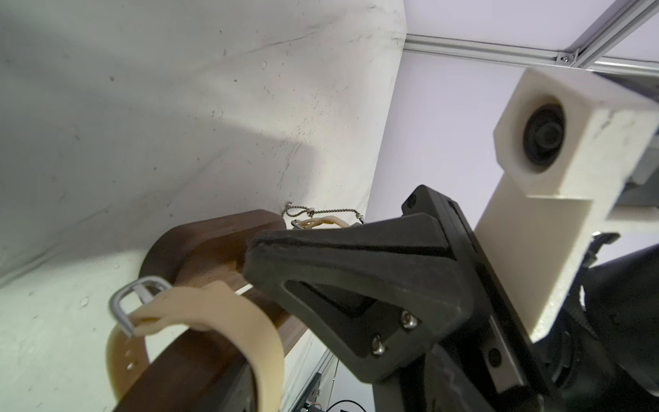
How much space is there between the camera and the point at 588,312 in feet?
0.455

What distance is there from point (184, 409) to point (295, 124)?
0.757 ft

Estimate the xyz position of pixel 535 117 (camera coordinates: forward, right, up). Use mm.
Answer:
(90, 66, 27)

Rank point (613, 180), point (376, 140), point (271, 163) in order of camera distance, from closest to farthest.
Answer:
point (613, 180), point (271, 163), point (376, 140)

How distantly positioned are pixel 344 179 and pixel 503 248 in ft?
1.212

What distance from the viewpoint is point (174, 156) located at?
0.162m

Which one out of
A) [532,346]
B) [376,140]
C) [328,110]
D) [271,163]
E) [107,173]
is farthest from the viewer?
[376,140]

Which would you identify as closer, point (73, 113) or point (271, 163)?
point (73, 113)

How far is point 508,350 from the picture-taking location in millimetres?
104

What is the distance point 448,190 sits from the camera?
2.407 feet

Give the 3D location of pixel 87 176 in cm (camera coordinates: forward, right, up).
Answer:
(12.6, -9.8, 1.2)

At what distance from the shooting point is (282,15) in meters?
0.218

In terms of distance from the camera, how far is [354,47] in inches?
14.77

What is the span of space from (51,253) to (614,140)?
0.189 meters

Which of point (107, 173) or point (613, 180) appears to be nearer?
point (613, 180)

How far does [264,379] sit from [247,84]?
0.172m

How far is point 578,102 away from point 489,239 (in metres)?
0.071

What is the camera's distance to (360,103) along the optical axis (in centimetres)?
45.7

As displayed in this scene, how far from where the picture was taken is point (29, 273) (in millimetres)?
117

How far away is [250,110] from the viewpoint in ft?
0.692

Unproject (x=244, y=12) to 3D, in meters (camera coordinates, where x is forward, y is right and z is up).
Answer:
(0.182, -0.052, 0.113)

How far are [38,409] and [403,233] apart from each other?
6.56 inches

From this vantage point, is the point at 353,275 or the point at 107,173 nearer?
the point at 353,275
